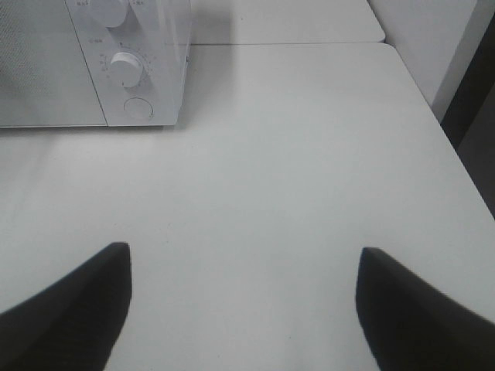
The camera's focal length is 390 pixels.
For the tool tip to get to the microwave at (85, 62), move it 7.0 inches to the left, 1.2 inches up and 14.2 inches forward.
